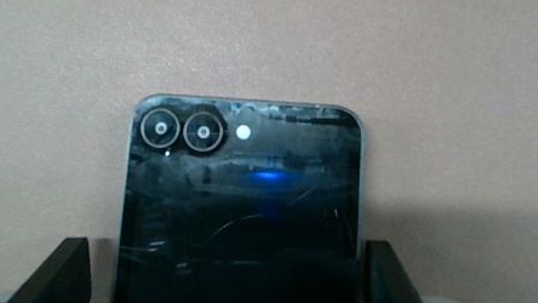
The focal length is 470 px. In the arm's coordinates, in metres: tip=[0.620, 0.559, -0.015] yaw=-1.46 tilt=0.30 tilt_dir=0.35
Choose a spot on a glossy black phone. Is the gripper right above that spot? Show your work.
Glossy black phone: at (239, 262)
Going straight down, the gripper lands at: (231, 252)
Offset right in the image: about 0.005 m
Offset up in the image: about 0.000 m
Image right, in the arm's axes = (cos(yaw), sin(yaw)) = (cos(-1.46), sin(-1.46)) = (0.111, -0.994)
Image up, in the arm's axes = (-sin(yaw), cos(yaw)) = (0.994, 0.111)
Move = offset right * image right + offset up * image up = 0.005 * (0.111, -0.994) + 0.000 * (0.994, 0.111) = (0.001, -0.005) m
Target = tip + move = (0.620, 0.559) + (0.001, -0.005) = (0.621, 0.554) m
Length of the move = sqrt(0.001^2 + (-0.005)^2) = 0.005 m
Lined up (within 0.02 m)? 0.005 < 0.02, so yes
